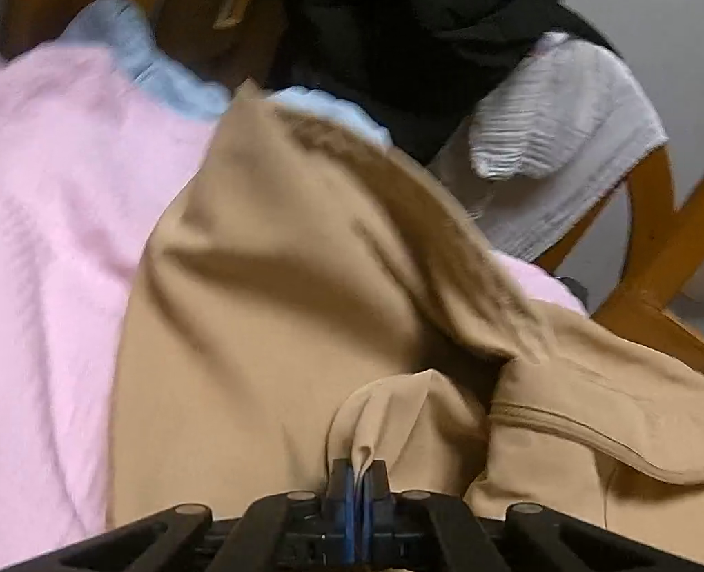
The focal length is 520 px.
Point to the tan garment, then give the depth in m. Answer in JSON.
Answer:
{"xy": [284, 286], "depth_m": 0.177}

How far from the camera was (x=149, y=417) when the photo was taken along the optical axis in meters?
0.137

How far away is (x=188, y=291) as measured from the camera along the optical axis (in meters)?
0.164

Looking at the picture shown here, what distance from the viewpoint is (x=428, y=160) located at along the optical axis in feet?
2.177

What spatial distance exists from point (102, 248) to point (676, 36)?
2.160 metres

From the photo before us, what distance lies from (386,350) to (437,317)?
24 mm

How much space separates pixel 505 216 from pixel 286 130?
72.1cm

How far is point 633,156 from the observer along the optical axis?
73.2cm

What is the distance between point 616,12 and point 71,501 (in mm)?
2118

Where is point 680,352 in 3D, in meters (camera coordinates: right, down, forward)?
(0.329, 0.058, 0.435)

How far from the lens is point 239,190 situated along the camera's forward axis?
0.175m

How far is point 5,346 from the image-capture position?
12.7 cm

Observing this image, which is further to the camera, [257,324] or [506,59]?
[506,59]

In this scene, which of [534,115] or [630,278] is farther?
[534,115]

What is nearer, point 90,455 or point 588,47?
point 90,455

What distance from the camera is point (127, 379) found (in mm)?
142

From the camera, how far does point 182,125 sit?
0.294 m

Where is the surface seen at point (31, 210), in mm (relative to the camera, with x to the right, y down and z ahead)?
(-123, -33, 169)
